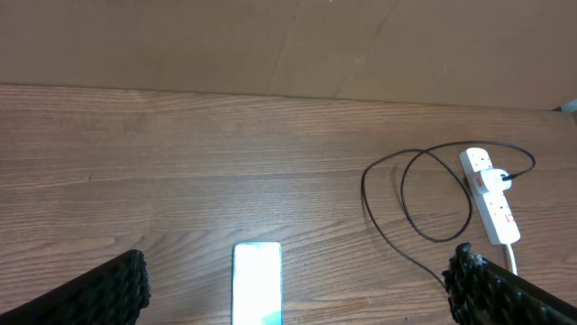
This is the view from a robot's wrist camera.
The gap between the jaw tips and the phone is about 0.387 m.
